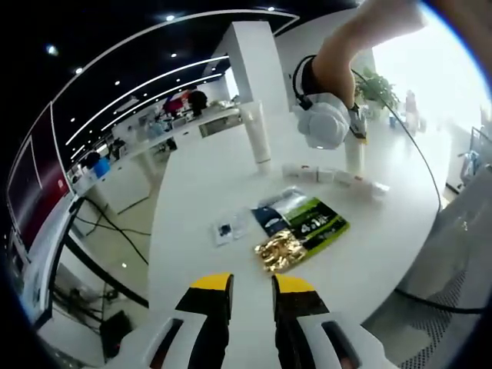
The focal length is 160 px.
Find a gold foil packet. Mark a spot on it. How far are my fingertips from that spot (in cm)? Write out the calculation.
Where the fingertips would meet: pixel (250, 262), depth ≈ 12.4 cm
Gold foil packet: pixel (282, 250), depth ≈ 22.6 cm
Forward = object depth − fingertip depth = 22.6 − 12.4 = 10.2 cm
Right of the fingertips ≈ 4.4 cm
Down from the fingertips ≈ 2.2 cm
Straight-line distance = √(forward² + right² + down²) = √(10.2² + 4.4² + 2.2²) = 11.3 cm
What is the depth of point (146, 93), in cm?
356.3
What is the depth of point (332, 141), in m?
0.18
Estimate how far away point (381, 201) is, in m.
0.25
